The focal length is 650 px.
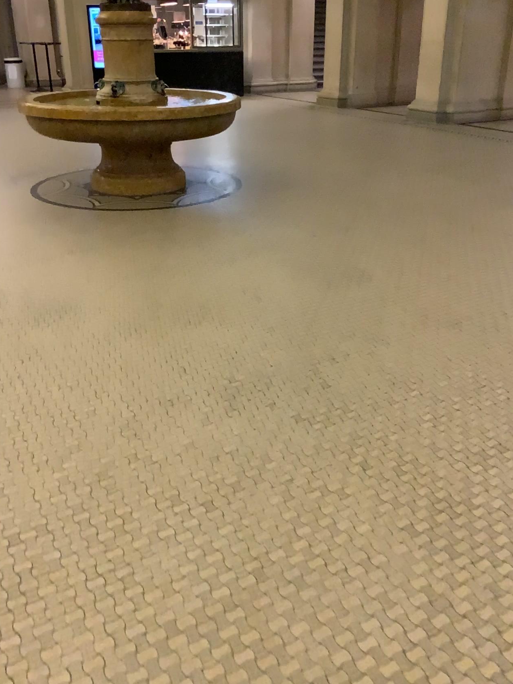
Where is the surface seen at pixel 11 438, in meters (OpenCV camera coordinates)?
(-0.88, 0.35, 2.35)

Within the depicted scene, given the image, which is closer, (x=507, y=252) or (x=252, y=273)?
(x=252, y=273)

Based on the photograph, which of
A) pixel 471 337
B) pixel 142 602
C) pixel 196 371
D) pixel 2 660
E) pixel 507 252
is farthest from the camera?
pixel 507 252

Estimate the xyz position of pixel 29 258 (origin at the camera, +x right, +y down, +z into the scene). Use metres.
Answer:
(-1.46, -0.54, 4.16)

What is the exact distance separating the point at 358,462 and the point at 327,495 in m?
0.21

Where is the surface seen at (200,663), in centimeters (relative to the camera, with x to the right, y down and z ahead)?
(-13, 74, 153)

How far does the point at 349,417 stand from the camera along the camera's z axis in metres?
2.47

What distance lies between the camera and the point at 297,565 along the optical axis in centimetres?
180

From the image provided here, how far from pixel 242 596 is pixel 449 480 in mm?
812

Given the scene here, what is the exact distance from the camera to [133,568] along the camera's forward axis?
5.86ft

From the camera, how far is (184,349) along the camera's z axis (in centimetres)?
297

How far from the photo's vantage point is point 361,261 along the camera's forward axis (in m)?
4.09

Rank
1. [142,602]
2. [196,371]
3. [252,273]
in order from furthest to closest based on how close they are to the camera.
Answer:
[252,273] > [196,371] > [142,602]

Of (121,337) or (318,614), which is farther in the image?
(121,337)

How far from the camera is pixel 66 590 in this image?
172 cm

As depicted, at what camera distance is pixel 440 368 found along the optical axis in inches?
111

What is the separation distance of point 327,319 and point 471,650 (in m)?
1.92

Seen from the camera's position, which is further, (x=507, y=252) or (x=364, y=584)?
(x=507, y=252)

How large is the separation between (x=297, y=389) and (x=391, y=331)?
2.43ft

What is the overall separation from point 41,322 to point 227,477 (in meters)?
1.58

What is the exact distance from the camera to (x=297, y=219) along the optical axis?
4.95 metres

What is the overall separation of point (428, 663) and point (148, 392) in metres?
1.49

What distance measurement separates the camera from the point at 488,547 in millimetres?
1855
